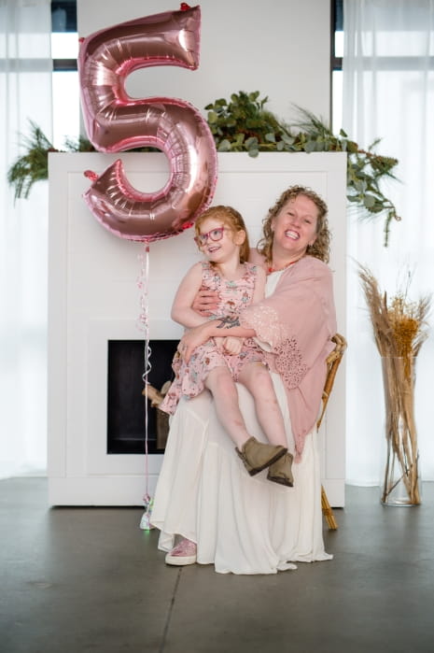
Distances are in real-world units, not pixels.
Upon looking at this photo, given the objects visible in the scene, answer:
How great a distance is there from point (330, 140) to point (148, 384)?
1.42m

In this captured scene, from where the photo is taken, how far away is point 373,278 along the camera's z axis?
410 centimetres

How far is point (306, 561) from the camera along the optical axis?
2.95 metres

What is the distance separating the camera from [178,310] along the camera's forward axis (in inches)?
129

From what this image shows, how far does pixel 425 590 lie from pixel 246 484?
0.67m

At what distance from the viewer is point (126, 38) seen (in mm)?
3637

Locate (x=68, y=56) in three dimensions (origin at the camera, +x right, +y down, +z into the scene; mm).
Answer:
(-873, -1586, 5082)

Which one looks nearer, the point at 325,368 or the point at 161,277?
the point at 325,368

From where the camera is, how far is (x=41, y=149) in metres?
4.31

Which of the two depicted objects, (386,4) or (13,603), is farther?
(386,4)

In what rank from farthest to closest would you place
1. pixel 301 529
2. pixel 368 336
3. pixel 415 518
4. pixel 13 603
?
pixel 368 336 → pixel 415 518 → pixel 301 529 → pixel 13 603

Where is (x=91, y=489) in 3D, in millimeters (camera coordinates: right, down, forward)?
(-569, 743, 3934)

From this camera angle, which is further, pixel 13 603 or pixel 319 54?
pixel 319 54

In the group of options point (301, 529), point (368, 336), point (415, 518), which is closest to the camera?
point (301, 529)

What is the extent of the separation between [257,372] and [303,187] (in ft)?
3.52

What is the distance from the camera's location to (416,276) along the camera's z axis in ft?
15.7

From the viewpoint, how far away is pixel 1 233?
4.90m

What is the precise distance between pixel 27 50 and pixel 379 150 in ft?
6.76

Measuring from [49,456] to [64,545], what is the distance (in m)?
0.81

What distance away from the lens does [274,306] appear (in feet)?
10.2

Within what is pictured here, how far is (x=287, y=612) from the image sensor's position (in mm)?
2369

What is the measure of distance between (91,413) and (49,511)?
0.47m

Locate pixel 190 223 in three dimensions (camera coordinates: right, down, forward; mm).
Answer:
(-111, -436, 3672)
